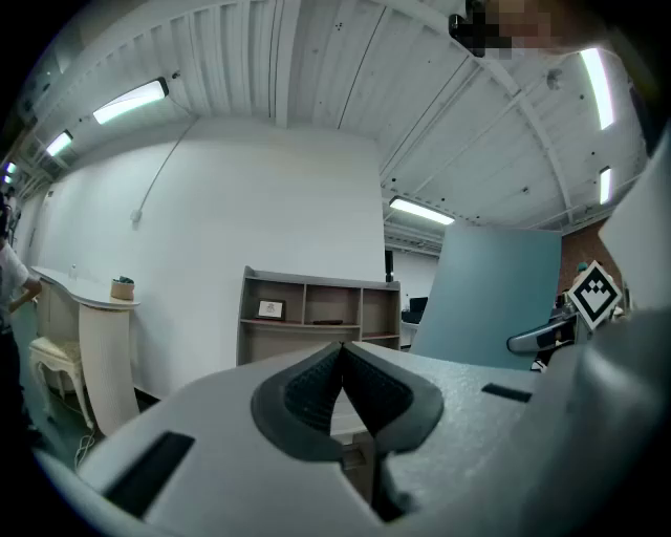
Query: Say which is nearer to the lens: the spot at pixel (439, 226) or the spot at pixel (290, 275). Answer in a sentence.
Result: From the camera's viewpoint, the closer of the spot at pixel (439, 226) and the spot at pixel (290, 275) is the spot at pixel (290, 275).
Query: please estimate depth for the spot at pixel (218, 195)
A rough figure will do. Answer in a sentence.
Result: The spot at pixel (218, 195) appears at a camera distance of 86 cm.
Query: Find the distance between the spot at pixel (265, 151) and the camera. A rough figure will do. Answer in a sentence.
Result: Judging by eye, the spot at pixel (265, 151) is 103 cm from the camera.
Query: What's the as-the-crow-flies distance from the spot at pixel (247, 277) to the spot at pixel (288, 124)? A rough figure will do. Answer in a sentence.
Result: The vector from the spot at pixel (247, 277) to the spot at pixel (288, 124) has a length of 148 cm.
